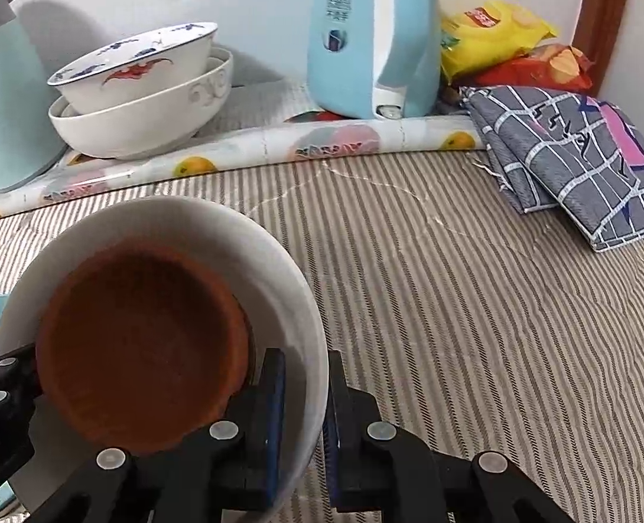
**Question:** Could you tell me how far apart pixel <83, 370> and pixel <446, 0> really are?
**Answer:** I'd say 21.6 inches.

**Question:** Range to pixel <260, 395>?
**Answer:** About 3.5 inches from the camera.

**Question:** Could you estimate how far pixel <377, 467> is from the camera?
**Answer:** Maybe 2.8 inches.

**Question:** depth from camera for pixel <446, 0>
**Answer:** Approximately 15.1 inches.

**Question:** For this image, determine the depth of pixel <445, 81>.
**Answer:** Maybe 14.7 inches.

**Question:** Report the depth value at pixel <578, 326>.
**Answer:** Around 8.7 inches.

